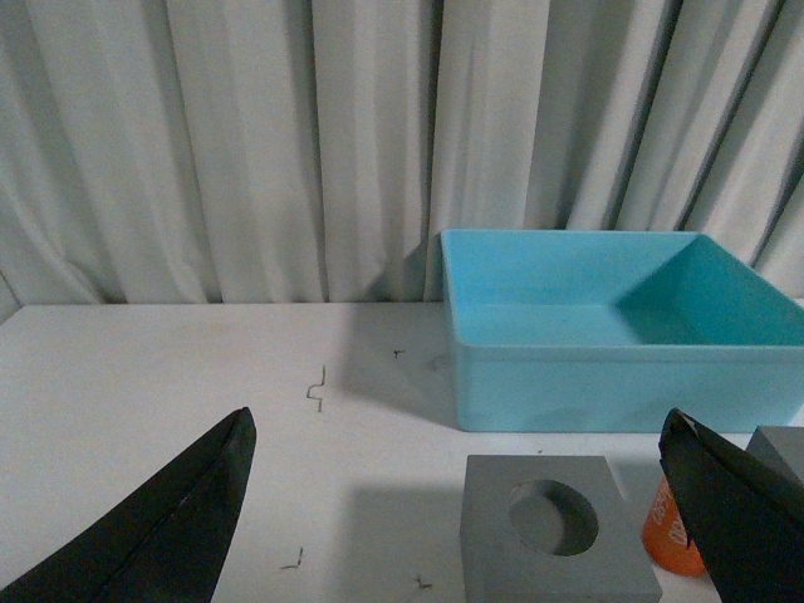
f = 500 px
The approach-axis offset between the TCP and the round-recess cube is 4.0 inches.
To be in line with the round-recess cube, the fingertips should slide 3.1 inches to the right.
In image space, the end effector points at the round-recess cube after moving down.
